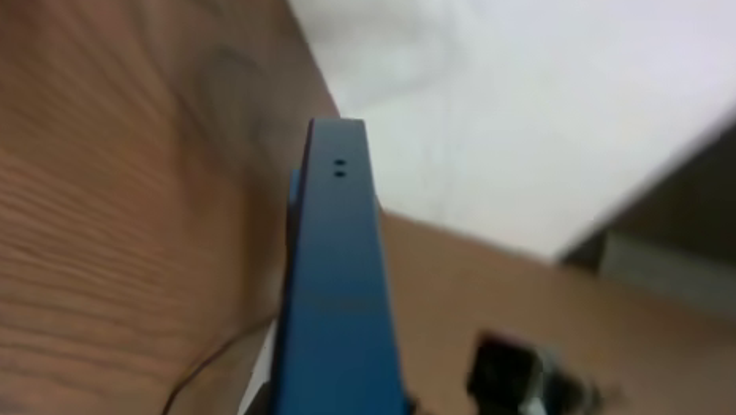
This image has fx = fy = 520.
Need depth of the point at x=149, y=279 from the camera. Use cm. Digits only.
36.8
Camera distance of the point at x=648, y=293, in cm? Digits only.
99.4
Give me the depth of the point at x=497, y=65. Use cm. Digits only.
44.9
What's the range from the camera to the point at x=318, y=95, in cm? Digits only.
59.3
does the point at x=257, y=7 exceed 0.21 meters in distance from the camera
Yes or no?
Yes
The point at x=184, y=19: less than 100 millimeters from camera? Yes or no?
No
